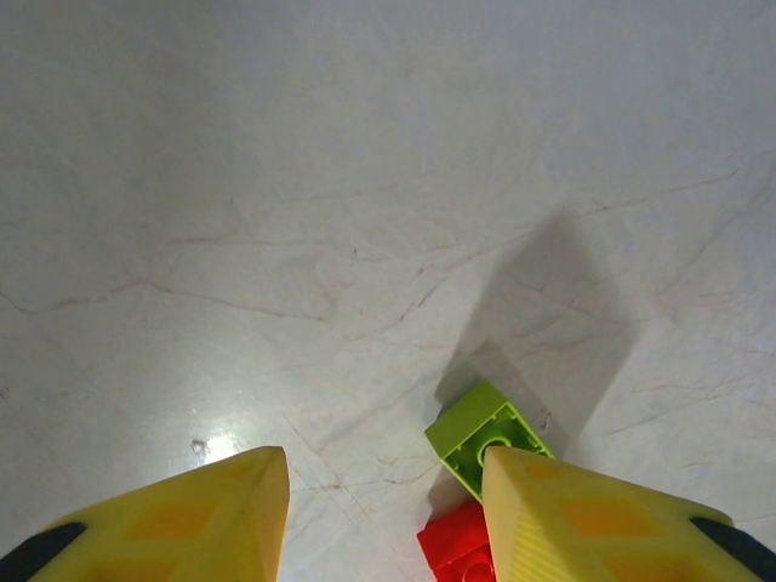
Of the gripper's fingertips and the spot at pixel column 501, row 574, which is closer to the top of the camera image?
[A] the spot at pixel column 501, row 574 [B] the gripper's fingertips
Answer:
[B]
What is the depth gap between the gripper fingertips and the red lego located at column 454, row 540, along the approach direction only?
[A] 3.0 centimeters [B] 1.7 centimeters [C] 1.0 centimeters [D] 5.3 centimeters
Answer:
[D]
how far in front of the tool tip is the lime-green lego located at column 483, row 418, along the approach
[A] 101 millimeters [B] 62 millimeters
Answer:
[B]
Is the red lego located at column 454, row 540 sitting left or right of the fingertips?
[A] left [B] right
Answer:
[B]
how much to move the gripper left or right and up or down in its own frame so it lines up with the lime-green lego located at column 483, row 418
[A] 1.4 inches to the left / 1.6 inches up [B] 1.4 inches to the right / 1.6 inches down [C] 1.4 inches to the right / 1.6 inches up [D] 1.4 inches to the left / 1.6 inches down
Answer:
[B]
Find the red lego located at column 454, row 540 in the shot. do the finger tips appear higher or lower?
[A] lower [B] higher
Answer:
[B]
